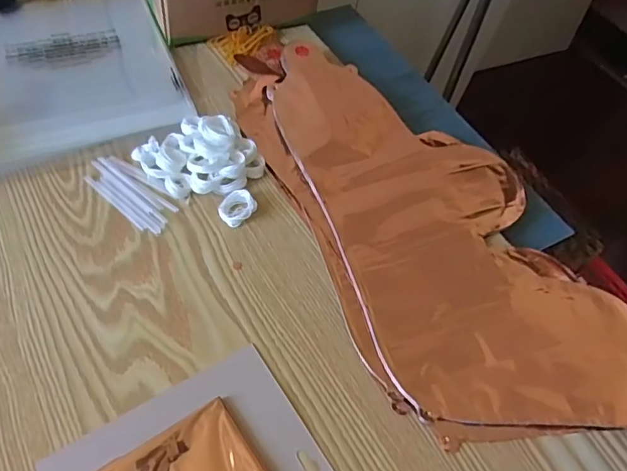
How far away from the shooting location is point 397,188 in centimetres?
46.8

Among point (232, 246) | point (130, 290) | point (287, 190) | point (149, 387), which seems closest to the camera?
point (149, 387)

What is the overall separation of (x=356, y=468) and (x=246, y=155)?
0.274m

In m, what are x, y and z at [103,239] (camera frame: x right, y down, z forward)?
(-0.177, 0.004, 0.406)

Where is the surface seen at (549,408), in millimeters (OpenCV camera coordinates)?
(169, 126, 381)

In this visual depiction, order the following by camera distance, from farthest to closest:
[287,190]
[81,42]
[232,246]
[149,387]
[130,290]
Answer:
1. [81,42]
2. [287,190]
3. [232,246]
4. [130,290]
5. [149,387]

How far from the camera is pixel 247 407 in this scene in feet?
1.129

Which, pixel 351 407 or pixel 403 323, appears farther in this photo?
pixel 403 323

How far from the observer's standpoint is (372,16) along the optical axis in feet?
3.381

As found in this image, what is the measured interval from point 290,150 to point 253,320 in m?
0.181

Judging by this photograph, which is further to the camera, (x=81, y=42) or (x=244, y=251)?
(x=81, y=42)

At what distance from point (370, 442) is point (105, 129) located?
1.207ft

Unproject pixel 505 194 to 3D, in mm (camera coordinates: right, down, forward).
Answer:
(180, -38, 506)

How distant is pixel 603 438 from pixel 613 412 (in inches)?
0.84

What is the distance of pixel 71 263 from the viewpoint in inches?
15.28

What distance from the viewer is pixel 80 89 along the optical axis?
1.626 feet

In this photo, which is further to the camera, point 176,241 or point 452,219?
point 452,219

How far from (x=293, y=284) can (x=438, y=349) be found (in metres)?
0.121

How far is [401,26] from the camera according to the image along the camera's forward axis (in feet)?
3.454

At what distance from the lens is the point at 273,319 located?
388mm

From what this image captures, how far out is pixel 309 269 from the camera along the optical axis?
16.44 inches

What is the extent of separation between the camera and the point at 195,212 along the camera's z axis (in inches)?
17.02

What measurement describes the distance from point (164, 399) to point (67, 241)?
161 mm
